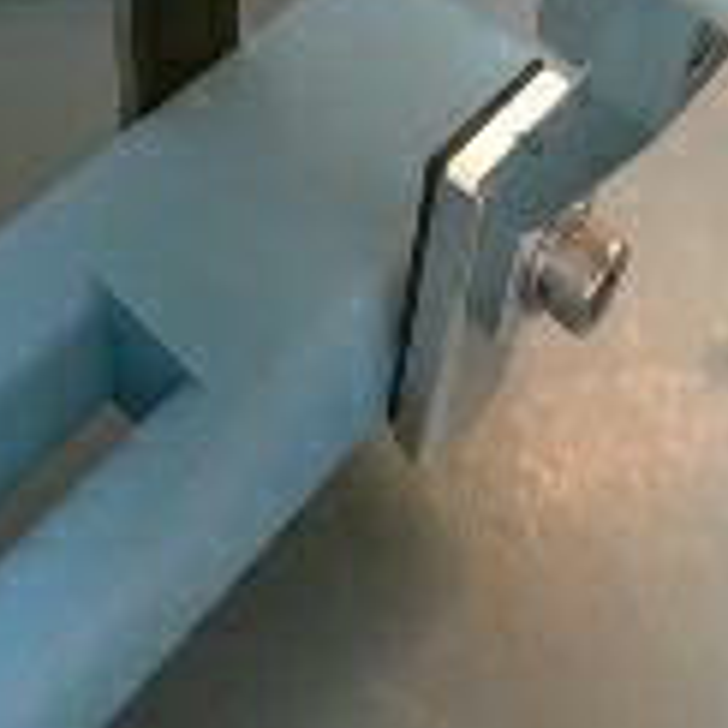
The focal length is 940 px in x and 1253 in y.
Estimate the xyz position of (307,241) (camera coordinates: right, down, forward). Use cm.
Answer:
(-0.8, -1.2, 13.0)

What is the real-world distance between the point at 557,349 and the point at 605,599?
0.146ft

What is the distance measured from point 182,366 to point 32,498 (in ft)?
0.256

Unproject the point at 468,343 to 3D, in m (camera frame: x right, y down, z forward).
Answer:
(0.013, -0.002, 0.121)

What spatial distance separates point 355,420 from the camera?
0.129 meters

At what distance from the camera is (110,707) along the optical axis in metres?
0.104

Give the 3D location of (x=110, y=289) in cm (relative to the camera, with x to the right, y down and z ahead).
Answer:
(-3.4, -0.8, 12.3)

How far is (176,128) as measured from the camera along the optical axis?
0.460ft

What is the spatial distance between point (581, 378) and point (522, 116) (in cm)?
10.4

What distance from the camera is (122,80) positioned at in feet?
0.483

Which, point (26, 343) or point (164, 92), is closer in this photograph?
point (26, 343)

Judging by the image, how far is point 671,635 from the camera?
0.181 m

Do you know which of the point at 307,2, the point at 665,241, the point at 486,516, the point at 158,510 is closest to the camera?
the point at 158,510

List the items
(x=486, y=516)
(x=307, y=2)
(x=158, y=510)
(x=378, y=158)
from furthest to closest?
(x=486, y=516) > (x=307, y=2) > (x=378, y=158) > (x=158, y=510)

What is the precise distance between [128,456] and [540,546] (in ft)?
0.329

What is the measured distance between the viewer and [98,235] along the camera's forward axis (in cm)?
12.7

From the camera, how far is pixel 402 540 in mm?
184

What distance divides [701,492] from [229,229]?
113 millimetres

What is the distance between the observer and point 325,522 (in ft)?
0.605

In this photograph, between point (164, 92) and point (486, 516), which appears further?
point (486, 516)

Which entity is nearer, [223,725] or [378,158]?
[378,158]

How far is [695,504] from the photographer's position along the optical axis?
0.638 feet

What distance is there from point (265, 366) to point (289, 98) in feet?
0.141
